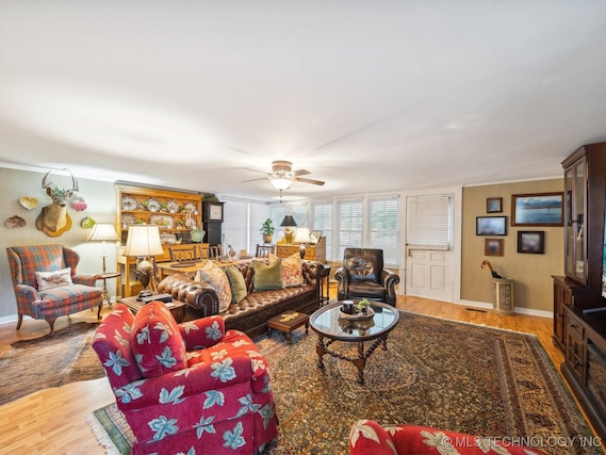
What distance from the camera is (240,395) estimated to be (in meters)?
1.46

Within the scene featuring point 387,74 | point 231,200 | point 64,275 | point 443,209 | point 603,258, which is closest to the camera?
point 387,74

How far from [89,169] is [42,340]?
2328mm

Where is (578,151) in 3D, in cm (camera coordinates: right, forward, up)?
(272, 257, 75)

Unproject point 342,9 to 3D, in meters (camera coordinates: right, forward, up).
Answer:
(0.15, 1.00, 0.86)

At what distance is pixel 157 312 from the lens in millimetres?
1626

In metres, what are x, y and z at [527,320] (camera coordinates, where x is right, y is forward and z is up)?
(3.41, 3.94, -1.41)

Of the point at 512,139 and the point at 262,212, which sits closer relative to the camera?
the point at 512,139

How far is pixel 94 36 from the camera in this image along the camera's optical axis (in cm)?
112

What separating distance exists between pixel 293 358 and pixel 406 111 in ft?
8.11

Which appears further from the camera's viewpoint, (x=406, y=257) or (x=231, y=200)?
(x=231, y=200)

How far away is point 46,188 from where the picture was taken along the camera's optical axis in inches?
147

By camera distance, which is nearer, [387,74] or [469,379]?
[387,74]

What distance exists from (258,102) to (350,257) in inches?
135

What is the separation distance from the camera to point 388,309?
9.87ft

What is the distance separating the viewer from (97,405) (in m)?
1.92

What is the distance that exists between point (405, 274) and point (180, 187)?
16.6ft

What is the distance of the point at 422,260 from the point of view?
523 centimetres

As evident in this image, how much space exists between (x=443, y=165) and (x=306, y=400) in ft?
10.4

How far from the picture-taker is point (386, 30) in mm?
1100

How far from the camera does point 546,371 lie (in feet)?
8.11

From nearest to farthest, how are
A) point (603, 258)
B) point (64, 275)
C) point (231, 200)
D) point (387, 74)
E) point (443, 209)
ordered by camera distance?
point (387, 74)
point (603, 258)
point (64, 275)
point (443, 209)
point (231, 200)

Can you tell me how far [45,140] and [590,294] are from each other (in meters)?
5.38
